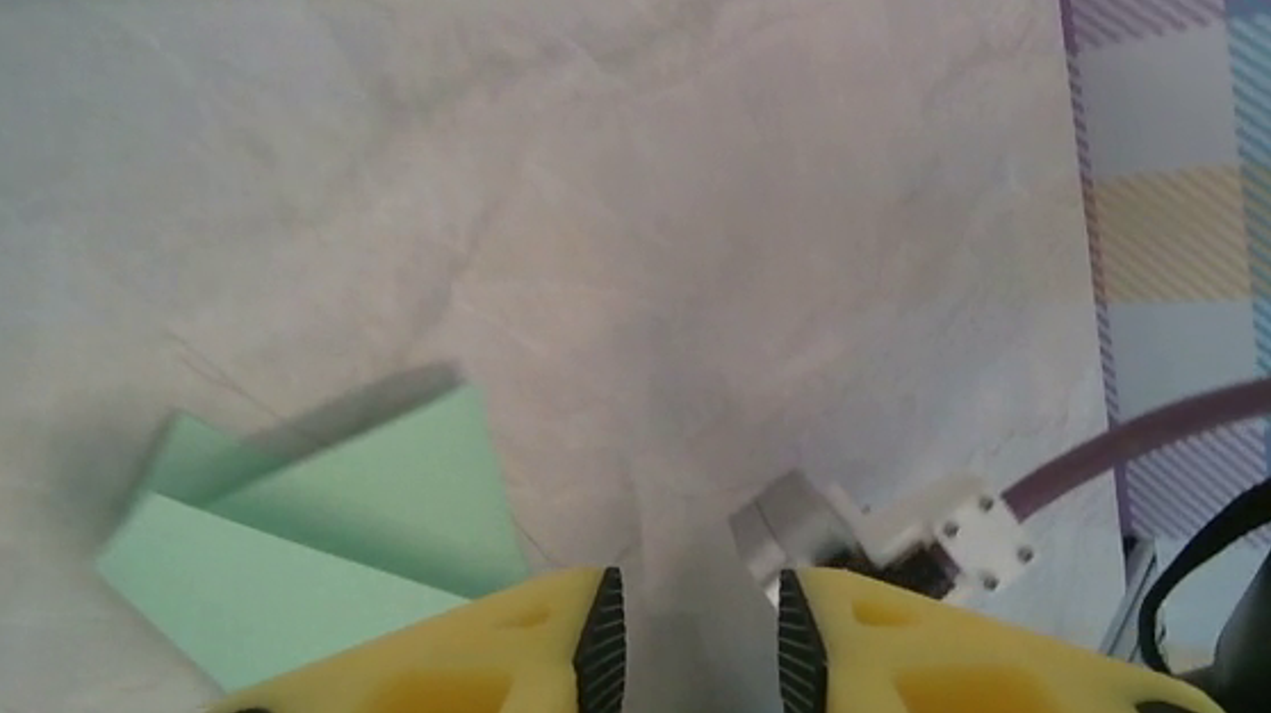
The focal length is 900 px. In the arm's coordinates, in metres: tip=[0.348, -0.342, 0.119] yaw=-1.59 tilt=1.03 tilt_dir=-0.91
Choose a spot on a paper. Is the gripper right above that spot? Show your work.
Paper: at (267, 561)
Where the gripper would land: (240, 522)
Offset right in the image ≈ 0.006 m
Offset up in the image ≈ -0.007 m
Image right, in the arm's axes = (cos(yaw), sin(yaw)) = (cos(-1.59), sin(-1.59)) = (-0.019, -1.000)
Image up, in the arm's axes = (-sin(yaw), cos(yaw)) = (1.000, -0.019)
Move = offset right * image right + offset up * image up = 0.006 * (-0.019, -1.000) + (-0.007) * (1.000, -0.019) = (-0.007, -0.006) m
New position = tip + move = (0.348, -0.342) + (-0.007, -0.006) = (0.341, -0.348) m
Length of the move = sqrt((-0.007)^2 + (-0.006)^2) = 0.009 m
Lined up (within 0.02 m)? 0.009 < 0.02, so yes
